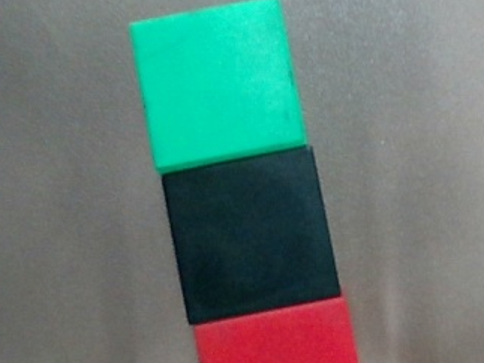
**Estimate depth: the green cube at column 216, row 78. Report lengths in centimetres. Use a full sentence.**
Along the camera's viewing axis, the green cube at column 216, row 78 is 13.1 cm out.

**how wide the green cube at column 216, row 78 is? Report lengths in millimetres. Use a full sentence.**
A gripper closing on the green cube at column 216, row 78 needs an opening of about 34 mm.

